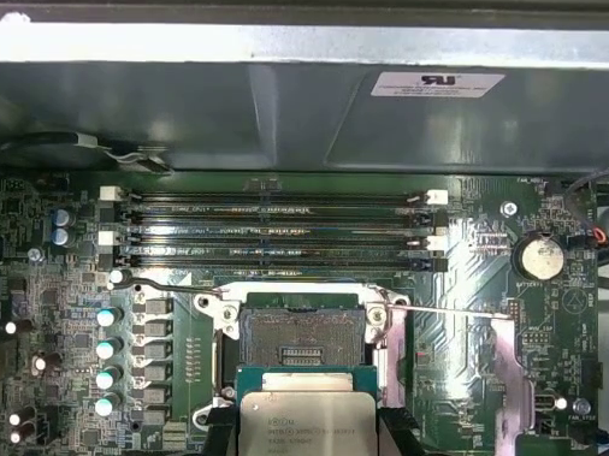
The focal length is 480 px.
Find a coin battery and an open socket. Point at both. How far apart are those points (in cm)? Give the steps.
Coin battery: at (538, 256), depth ~ 22.5 cm
Open socket: at (302, 336), depth ~ 22.7 cm
Difference across the image ~ 11.8 cm
Depth difference = 22.7 - 22.5 = 0.2 cm
Distance = sqrt(difference across the image**2 + depth difference**2) = sqrt(11.8**2 + 0.2**2) = 11.8 cm
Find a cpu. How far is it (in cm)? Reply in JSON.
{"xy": [307, 446], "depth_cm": 14.4}
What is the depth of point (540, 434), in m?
0.228
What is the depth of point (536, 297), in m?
0.230
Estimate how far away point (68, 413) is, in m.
0.230
